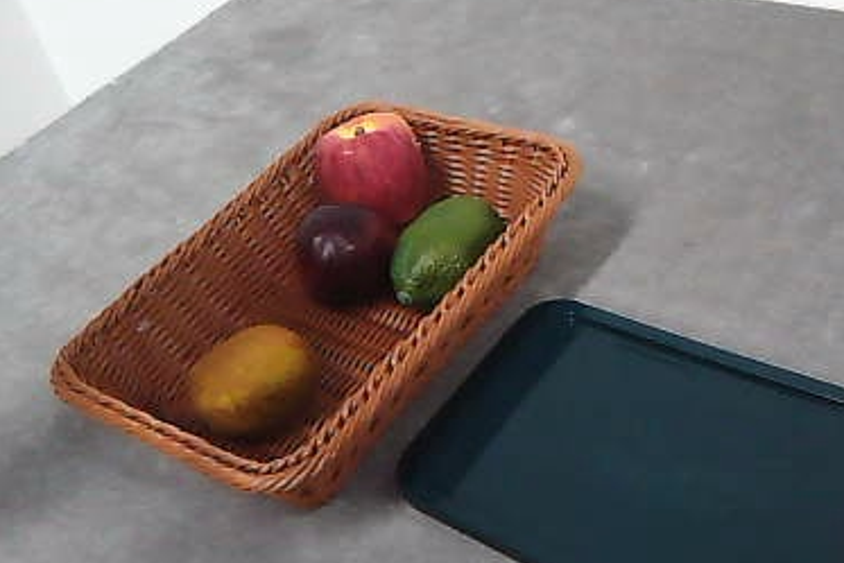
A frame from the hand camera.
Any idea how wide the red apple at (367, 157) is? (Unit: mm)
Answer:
I'd put it at 65mm.
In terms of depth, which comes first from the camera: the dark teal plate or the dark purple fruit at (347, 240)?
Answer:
The dark teal plate is closer.
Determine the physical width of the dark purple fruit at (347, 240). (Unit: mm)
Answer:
Best guess: 53mm.
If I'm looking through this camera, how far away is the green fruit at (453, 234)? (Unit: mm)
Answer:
I'd say 577mm.
